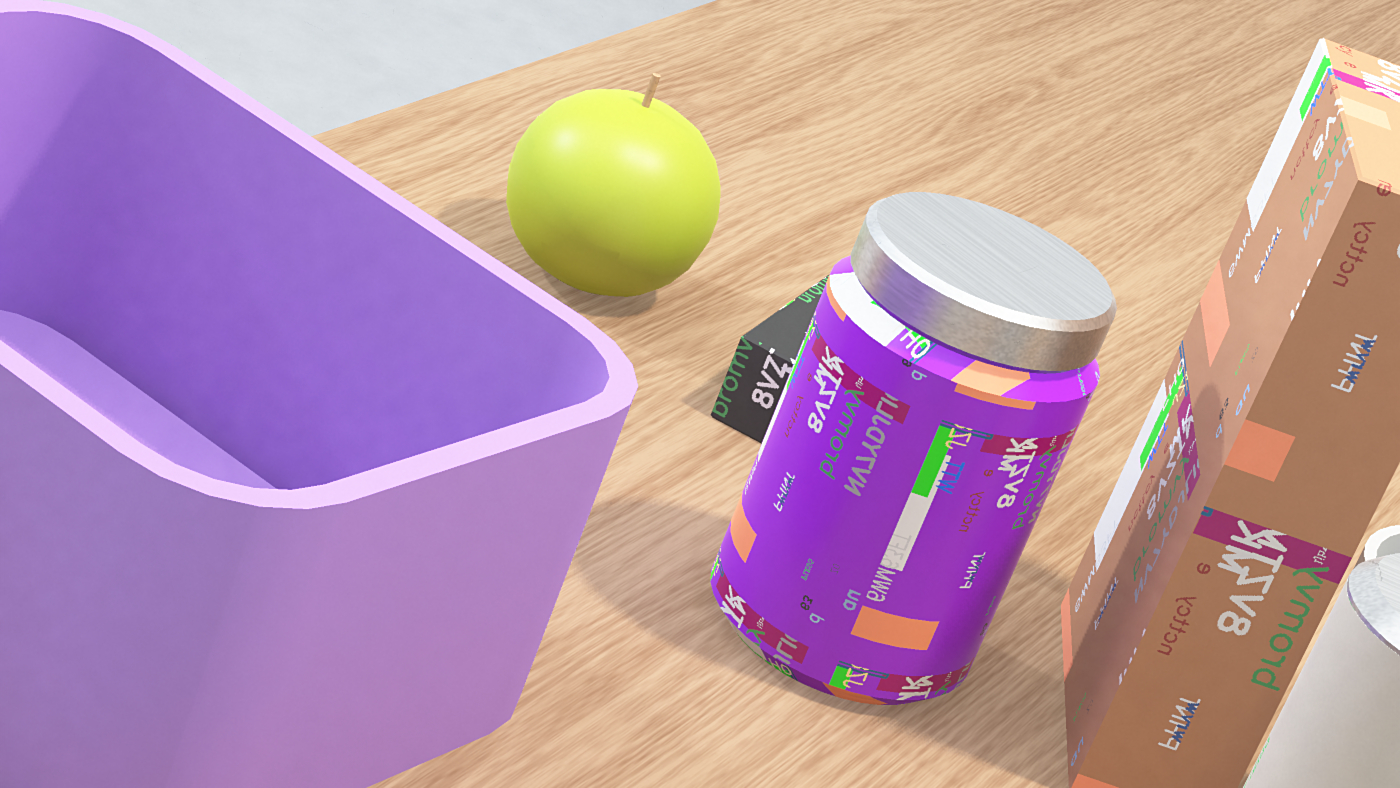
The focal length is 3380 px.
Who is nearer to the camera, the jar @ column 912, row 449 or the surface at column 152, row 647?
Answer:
surface at column 152, row 647
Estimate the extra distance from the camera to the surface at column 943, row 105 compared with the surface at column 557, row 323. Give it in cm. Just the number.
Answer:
47.8
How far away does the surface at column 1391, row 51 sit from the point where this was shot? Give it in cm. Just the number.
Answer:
151.7
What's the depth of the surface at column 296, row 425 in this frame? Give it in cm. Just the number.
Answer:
82.6
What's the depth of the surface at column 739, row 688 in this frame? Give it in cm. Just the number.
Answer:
83.2
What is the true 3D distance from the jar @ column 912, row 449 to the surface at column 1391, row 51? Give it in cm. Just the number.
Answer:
77.4
